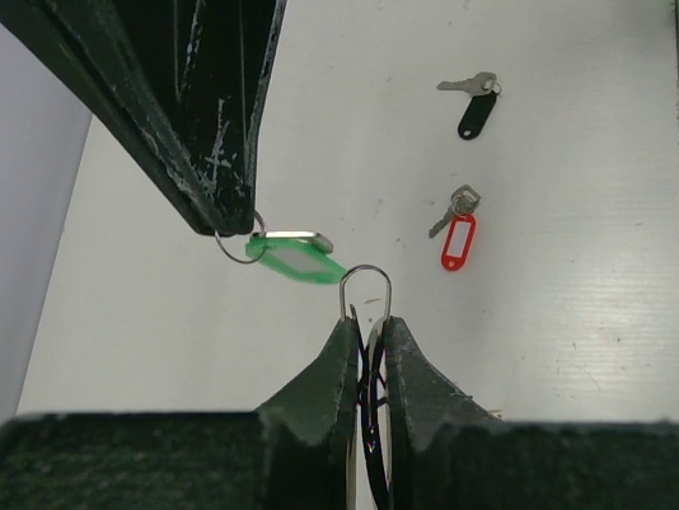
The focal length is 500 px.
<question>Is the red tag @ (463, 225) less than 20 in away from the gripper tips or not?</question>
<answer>yes</answer>
